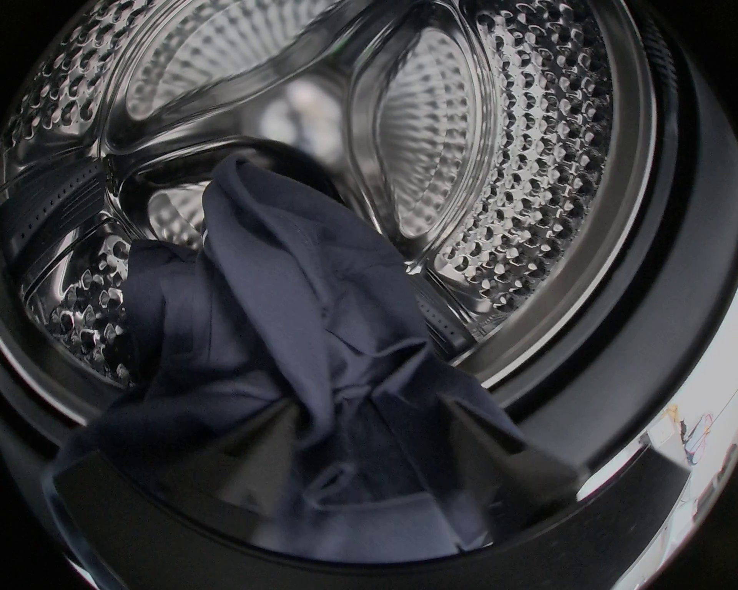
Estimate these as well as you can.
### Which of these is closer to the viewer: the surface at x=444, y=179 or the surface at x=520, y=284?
The surface at x=520, y=284.

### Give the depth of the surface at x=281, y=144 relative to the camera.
~0.151m.

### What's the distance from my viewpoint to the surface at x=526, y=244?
~0.192m.

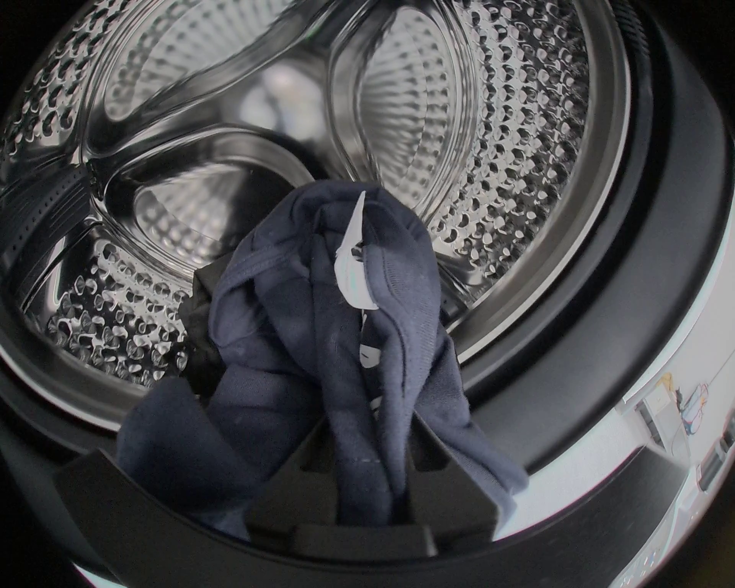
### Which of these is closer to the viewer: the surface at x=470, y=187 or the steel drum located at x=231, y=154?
The steel drum located at x=231, y=154.

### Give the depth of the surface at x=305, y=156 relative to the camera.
~0.174m.

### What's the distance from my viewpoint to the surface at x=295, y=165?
~0.174m.

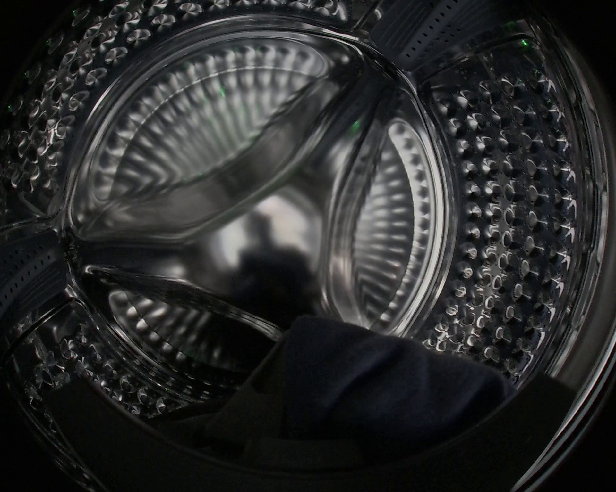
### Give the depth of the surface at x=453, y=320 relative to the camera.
~0.174m.

